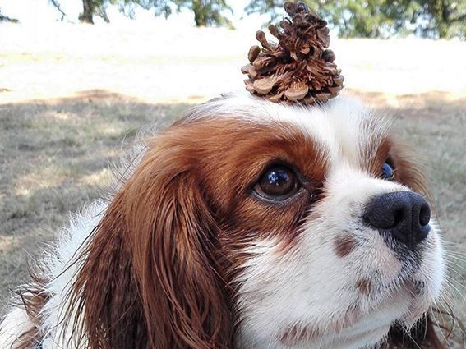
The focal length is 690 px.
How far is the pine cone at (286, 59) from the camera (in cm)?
32.4
